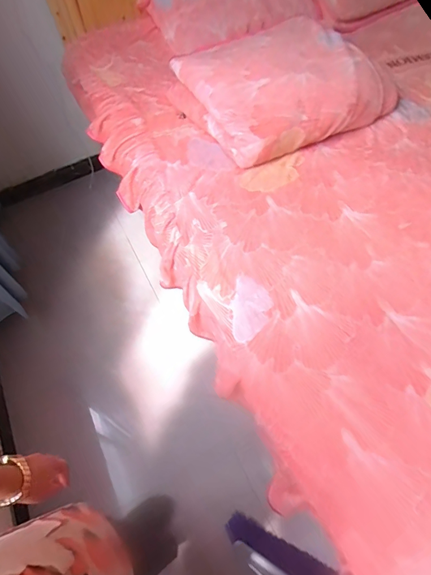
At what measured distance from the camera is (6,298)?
1295 millimetres

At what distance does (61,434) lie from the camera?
1454 millimetres

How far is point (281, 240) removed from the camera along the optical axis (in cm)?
88.4

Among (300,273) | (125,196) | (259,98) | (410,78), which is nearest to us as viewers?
(300,273)

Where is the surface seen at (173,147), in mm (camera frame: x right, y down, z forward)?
(-114, -379, 1066)

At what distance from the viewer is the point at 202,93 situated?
1.08 m

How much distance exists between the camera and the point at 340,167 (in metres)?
1.02

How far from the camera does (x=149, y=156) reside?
1.05 meters

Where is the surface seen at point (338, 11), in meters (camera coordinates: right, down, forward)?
(0.443, -0.993, 1.417)

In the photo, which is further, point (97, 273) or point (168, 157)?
point (97, 273)

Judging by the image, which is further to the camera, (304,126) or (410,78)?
(410,78)

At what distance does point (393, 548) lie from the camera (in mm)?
578

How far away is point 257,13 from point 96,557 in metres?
1.55

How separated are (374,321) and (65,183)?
158.5 cm

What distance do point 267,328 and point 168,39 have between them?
1129 millimetres

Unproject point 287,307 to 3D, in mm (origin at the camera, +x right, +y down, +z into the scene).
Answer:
(145, 40, 789)

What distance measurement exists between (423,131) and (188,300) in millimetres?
820

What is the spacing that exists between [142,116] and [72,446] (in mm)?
1162

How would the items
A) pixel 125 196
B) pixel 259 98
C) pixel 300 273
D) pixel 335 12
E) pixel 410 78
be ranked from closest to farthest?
pixel 300 273 < pixel 259 98 < pixel 125 196 < pixel 410 78 < pixel 335 12

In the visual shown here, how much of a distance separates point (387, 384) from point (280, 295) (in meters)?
0.26

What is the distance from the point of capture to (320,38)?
3.760ft

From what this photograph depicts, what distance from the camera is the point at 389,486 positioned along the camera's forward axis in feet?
2.01
